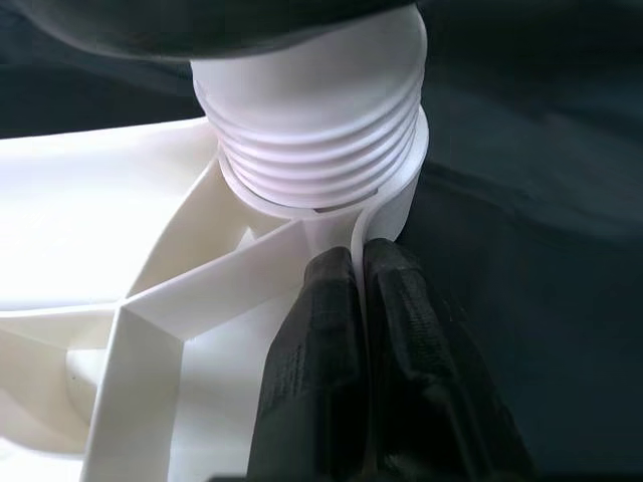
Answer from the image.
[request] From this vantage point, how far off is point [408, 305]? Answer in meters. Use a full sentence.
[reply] Looking through the camera, point [408, 305] is about 0.066 meters away.
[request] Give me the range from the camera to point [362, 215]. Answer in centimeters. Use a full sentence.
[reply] Seen from the camera, point [362, 215] lies at a depth of 9.4 centimeters.
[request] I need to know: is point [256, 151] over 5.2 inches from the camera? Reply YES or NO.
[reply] NO
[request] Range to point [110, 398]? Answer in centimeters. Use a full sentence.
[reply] Point [110, 398] sits 9.7 centimeters from the camera.
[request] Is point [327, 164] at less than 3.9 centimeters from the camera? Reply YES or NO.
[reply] NO
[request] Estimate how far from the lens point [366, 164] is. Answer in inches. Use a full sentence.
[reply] The z-distance from the camera to point [366, 164] is 3.3 inches.
